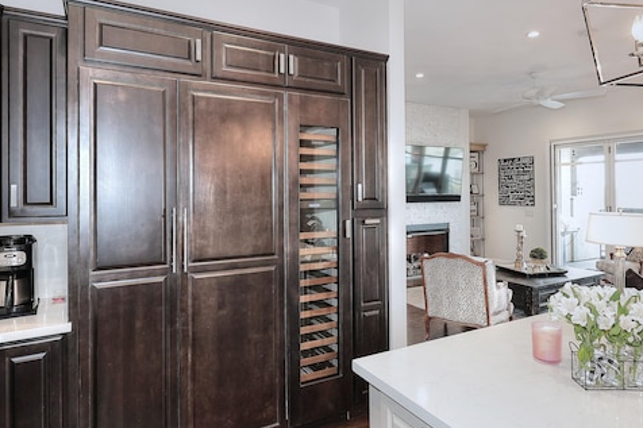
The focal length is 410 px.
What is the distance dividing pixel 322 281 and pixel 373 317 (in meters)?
0.45

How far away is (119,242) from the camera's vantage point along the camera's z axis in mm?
2057

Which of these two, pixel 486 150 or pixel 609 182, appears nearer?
pixel 609 182

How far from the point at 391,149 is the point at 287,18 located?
130cm

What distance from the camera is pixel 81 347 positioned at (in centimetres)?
200

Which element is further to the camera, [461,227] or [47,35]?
[461,227]

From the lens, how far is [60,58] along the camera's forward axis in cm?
207

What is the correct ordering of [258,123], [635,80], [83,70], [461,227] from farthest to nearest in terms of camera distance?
[461,227], [635,80], [258,123], [83,70]

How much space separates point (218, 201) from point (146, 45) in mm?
885

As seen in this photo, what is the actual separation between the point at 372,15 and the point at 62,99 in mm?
2028

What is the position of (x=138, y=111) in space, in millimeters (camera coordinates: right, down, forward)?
(-925, -524, 2059)

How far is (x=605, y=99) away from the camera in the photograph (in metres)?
6.04

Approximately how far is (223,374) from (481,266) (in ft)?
7.96

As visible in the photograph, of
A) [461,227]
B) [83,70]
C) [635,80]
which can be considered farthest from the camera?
[461,227]

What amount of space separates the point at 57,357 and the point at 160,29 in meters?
1.67

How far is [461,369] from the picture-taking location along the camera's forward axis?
1.40 m

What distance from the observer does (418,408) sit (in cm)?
119

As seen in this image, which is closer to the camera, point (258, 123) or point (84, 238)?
point (84, 238)

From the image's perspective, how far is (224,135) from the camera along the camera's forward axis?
2258 mm

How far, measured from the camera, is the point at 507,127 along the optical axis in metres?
7.48

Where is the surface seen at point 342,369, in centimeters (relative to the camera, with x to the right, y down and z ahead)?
(14, 98, 269)

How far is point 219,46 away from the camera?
2.23 m

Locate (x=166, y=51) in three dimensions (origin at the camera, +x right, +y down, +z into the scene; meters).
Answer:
(-0.81, -0.85, 2.11)
